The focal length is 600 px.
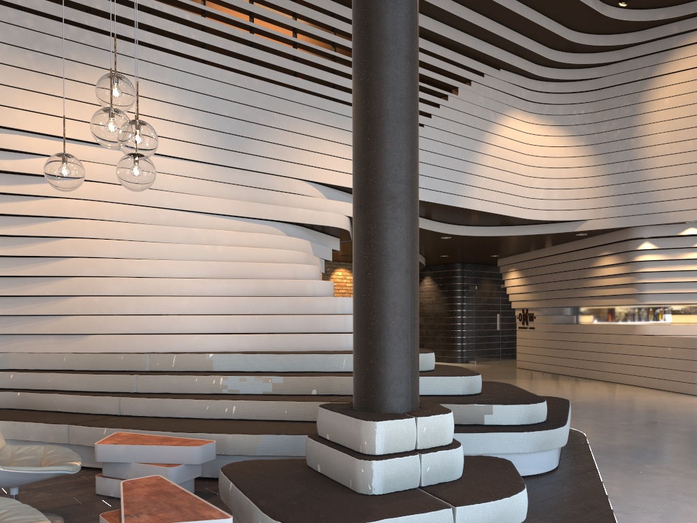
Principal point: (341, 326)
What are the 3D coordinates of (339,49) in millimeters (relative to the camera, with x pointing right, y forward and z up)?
(-38, 10144, 4681)

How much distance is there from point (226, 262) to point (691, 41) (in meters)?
8.11

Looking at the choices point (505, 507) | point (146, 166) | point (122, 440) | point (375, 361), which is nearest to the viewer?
point (146, 166)

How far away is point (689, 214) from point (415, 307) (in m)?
7.92

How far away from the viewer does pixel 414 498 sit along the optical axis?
9.50 ft

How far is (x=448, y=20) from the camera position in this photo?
332 inches

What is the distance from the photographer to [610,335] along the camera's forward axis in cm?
1127

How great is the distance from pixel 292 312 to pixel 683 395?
6899mm

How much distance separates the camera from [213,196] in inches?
253

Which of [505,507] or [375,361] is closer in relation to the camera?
[505,507]

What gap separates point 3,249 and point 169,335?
5.49 feet

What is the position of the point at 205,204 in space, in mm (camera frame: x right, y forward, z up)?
(-1438, 6330, 1284)

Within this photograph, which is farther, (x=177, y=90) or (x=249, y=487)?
(x=177, y=90)

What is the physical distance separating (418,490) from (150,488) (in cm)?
135

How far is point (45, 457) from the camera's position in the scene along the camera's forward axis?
3.73 meters

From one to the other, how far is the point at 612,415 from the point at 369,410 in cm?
532

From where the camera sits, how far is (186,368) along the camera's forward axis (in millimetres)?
5467

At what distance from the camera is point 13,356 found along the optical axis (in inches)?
226

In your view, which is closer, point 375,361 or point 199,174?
point 375,361

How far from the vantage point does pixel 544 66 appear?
10001 mm

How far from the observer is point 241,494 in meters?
3.02

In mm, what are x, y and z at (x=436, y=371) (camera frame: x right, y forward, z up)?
(868, 5478, -411)

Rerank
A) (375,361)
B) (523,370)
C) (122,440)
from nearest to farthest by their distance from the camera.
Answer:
(375,361) < (122,440) < (523,370)
